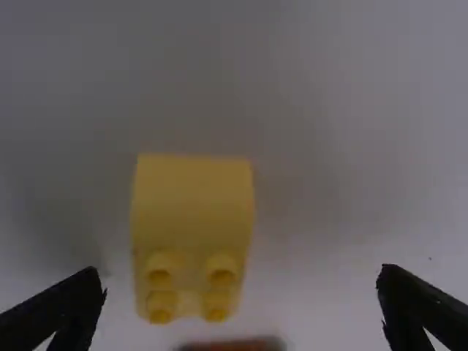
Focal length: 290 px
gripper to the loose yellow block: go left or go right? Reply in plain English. Hmm, left.
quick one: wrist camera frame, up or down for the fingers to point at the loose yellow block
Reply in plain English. Up, as the camera sees it.
